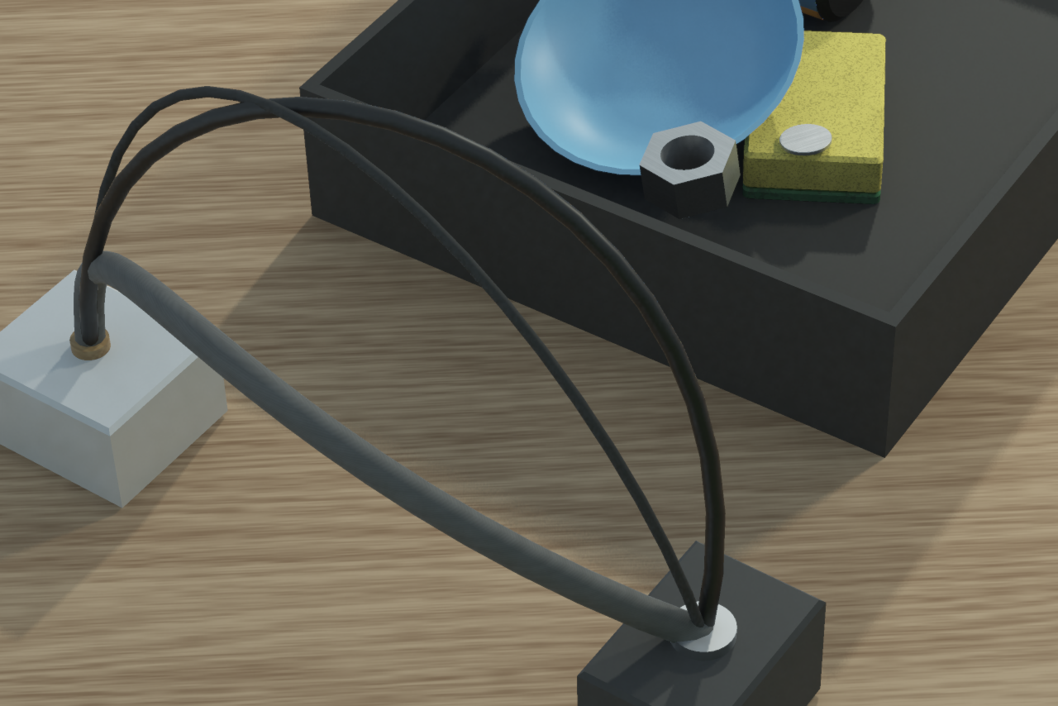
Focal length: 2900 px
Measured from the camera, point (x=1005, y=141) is 1.4 metres away.
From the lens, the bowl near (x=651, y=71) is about 1.4 metres away.
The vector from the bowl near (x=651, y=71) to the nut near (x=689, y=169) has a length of 0.1 metres.
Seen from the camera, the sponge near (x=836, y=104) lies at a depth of 1.4 metres.
